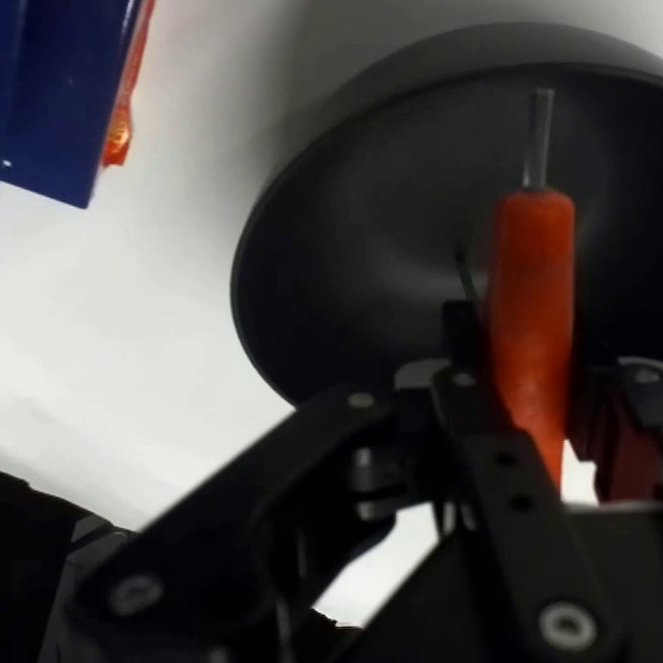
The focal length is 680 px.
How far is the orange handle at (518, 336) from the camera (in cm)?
14.6
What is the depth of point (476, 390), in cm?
12.2
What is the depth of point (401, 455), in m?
0.12
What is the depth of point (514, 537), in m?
0.08
